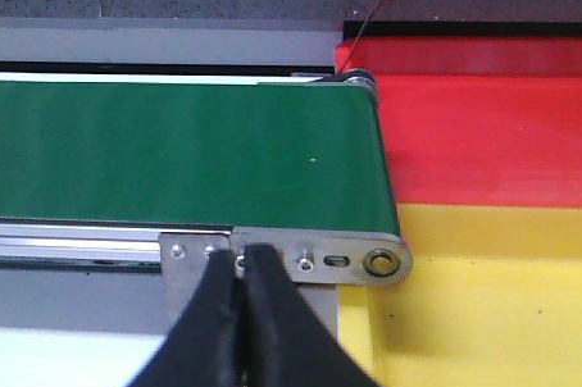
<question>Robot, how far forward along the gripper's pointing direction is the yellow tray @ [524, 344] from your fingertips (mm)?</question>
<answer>156</answer>
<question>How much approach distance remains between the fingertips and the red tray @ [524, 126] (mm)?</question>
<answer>363</answer>
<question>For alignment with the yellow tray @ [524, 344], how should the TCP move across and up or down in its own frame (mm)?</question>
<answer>136 right, then 138 down</answer>
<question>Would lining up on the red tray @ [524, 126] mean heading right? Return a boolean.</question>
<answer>true</answer>
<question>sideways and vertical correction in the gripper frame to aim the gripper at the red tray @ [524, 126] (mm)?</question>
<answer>217 right, then 102 down</answer>
